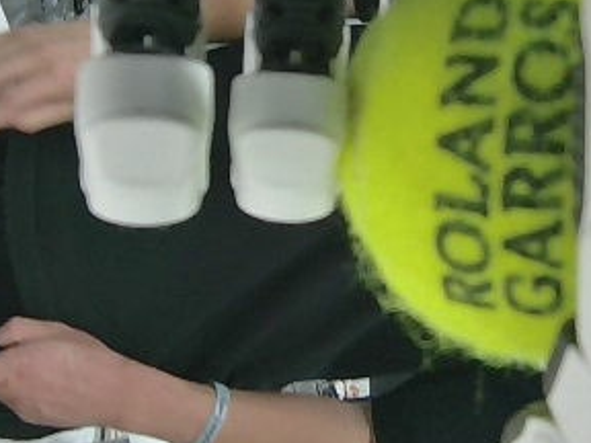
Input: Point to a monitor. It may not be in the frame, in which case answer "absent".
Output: absent
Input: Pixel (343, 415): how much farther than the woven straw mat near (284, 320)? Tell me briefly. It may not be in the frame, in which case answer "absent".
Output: absent
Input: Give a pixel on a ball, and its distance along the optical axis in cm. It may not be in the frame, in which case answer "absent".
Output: (487, 144), 10.7 cm
